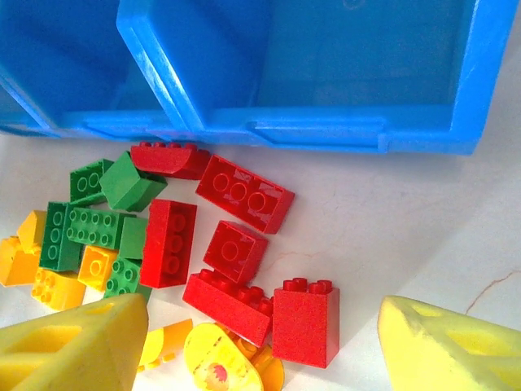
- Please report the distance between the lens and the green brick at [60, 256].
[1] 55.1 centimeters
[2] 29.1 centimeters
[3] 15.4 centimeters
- 2
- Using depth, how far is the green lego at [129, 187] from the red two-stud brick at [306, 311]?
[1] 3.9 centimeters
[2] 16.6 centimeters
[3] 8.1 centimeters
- 2
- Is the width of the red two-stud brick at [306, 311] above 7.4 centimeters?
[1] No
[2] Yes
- 1
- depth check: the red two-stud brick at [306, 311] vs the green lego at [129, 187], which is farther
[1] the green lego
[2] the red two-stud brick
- 1
